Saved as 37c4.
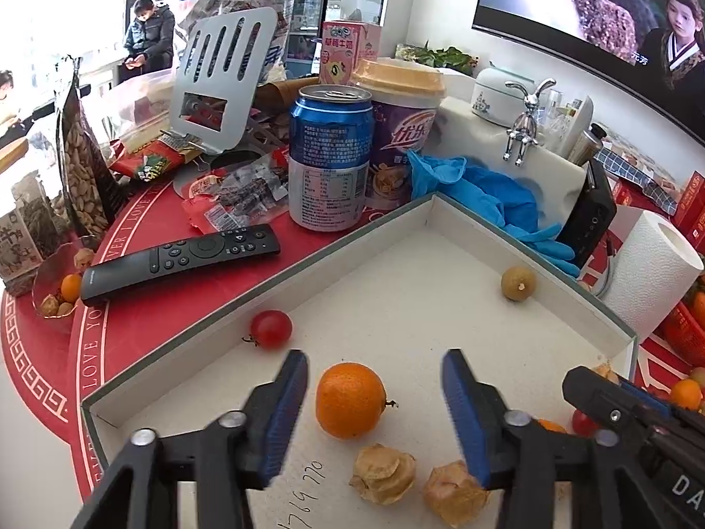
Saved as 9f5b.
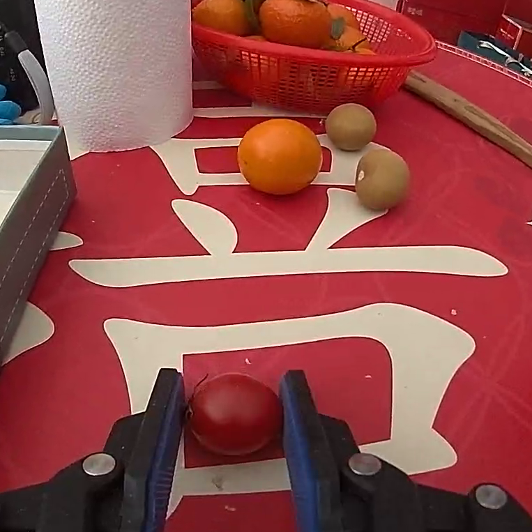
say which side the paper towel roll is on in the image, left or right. left
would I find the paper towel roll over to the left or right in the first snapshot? right
